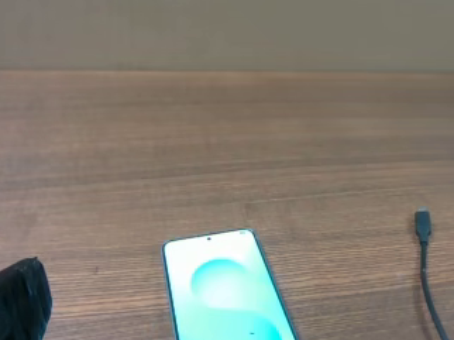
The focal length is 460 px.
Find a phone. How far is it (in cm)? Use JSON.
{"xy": [217, 309], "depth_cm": 28.1}
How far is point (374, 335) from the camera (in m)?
0.290
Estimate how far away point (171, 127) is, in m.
0.486
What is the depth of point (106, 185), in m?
0.393
